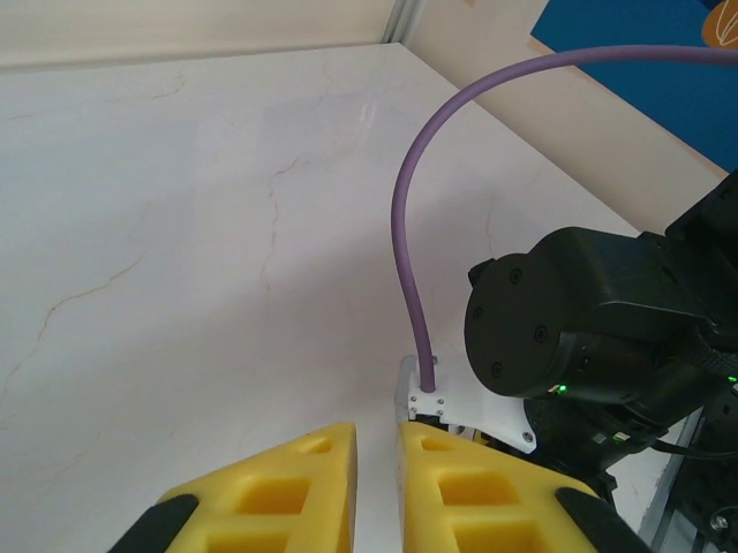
Say which is more distant from the camera: the surface at column 474, row 365 or the surface at column 275, row 252.
Answer: It would be the surface at column 275, row 252.
Depth of the surface at column 173, row 290 from the viewer?
Answer: Roughly 365 mm.
Which of the surface at column 376, row 442 and the surface at column 23, row 93 is at the front, depth-wise?
Answer: The surface at column 376, row 442 is closer.
How far from the camera would you say the surface at column 189, row 80 is?
Answer: Its depth is about 558 mm.
Please verify whether the lens is less than 400 mm from the surface at column 381, row 485.
Answer: yes
Give an estimate of the distance between the surface at column 275, row 252 and the surface at column 173, row 290.
Answer: That's roughly 99 mm.
